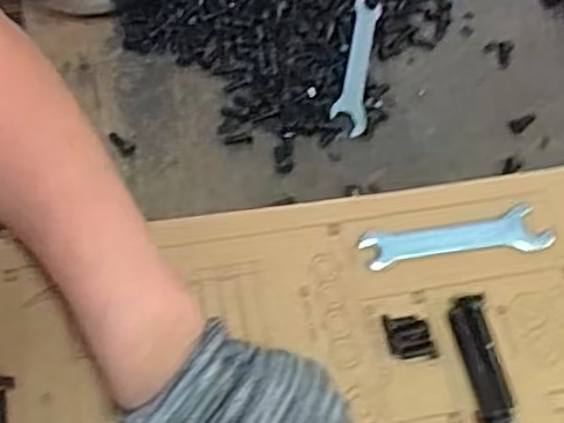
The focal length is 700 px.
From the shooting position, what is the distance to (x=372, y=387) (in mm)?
385

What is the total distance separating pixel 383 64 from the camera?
51.0cm

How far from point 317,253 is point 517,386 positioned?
0.127 metres

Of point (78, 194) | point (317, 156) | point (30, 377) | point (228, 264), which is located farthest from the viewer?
point (317, 156)

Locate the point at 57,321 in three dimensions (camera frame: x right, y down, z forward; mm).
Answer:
(-119, 58, 371)

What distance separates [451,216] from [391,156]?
2.85 inches

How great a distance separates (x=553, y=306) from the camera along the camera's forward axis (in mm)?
413

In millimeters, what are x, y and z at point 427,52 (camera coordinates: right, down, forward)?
(109, -121, 523)

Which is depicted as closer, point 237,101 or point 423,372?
point 423,372

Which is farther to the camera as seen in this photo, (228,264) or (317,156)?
(317,156)

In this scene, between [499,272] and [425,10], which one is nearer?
[499,272]

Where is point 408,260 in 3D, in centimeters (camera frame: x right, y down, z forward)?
(7.2, 2.7, 41.1)

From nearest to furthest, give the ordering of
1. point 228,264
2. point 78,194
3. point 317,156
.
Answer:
point 78,194 → point 228,264 → point 317,156

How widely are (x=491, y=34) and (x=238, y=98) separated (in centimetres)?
20.8

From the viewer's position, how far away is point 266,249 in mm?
403

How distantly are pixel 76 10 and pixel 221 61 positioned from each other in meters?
0.113

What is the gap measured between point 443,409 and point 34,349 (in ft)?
0.711

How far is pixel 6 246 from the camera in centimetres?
38.2

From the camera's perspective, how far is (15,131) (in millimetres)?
320

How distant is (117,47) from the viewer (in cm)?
49.8

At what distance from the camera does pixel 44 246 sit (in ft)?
1.045

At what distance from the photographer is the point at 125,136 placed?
0.462 m

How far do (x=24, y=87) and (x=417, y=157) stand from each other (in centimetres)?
26.5
